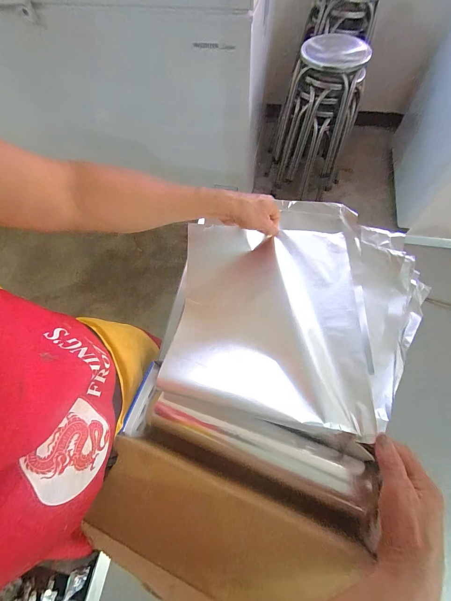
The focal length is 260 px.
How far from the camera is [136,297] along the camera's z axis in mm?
1403

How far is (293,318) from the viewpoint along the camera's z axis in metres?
0.440

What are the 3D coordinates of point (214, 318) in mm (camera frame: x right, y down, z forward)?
(-19, 33, 475)

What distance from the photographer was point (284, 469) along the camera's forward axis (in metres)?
0.360

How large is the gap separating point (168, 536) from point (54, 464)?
0.617ft

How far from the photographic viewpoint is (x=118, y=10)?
2.668ft

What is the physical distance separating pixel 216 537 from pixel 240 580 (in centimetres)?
4.6

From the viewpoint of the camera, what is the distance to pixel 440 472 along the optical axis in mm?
401

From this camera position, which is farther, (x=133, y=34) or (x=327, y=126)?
(x=327, y=126)

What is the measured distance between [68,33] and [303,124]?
0.986 meters

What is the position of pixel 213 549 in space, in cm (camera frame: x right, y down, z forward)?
(-1.4, 29.0, 30.8)

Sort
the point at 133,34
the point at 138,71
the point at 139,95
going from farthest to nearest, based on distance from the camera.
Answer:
the point at 139,95
the point at 138,71
the point at 133,34

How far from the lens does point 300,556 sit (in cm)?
29.7

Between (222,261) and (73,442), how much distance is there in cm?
35.7

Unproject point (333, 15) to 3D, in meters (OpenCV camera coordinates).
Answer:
(0.499, -1.322, 1.226)

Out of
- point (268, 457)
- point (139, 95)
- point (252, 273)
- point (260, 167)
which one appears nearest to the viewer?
point (268, 457)

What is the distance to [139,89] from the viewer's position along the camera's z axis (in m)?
1.119

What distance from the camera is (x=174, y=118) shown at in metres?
1.295

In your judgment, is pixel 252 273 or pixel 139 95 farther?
pixel 139 95

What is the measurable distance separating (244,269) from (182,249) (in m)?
1.076

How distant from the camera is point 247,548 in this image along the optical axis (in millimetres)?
305

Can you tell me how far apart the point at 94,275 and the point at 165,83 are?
3.178ft

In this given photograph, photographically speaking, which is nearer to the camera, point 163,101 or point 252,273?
point 252,273
